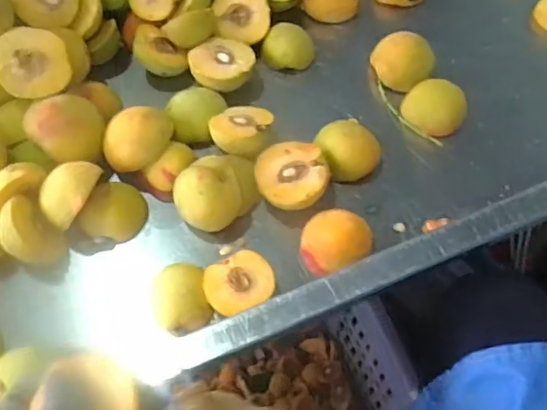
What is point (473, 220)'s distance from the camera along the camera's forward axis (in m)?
0.440

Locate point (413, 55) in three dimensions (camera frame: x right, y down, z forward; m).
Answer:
(0.141, -0.151, 0.556)

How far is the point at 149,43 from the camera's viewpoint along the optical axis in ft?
1.848

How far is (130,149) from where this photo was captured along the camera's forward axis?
1.593 ft

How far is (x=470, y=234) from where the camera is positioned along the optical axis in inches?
16.94

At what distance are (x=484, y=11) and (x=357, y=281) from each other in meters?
0.411

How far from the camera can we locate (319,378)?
2.472 ft

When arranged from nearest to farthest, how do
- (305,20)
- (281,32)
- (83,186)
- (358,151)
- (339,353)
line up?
(83,186) < (358,151) < (281,32) < (305,20) < (339,353)

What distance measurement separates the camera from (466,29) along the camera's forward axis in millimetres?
627

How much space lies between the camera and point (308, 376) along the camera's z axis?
2.489 ft

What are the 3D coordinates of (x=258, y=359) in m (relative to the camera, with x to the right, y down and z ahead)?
(-0.022, 0.222, 0.785)

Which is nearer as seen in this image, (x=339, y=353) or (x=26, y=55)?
(x=26, y=55)

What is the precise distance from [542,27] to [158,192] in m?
0.480

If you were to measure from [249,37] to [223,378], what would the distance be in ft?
1.487

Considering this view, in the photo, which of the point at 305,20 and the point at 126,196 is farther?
the point at 305,20

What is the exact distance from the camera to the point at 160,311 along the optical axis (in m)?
0.426

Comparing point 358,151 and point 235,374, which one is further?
point 235,374

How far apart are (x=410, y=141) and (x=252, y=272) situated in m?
0.215

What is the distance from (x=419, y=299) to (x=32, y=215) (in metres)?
0.447

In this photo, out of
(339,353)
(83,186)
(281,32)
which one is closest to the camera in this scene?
(83,186)

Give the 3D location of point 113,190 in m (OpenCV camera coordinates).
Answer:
(-0.142, -0.013, 0.485)

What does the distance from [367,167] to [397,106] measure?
9.3 centimetres

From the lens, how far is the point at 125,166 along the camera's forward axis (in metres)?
0.492
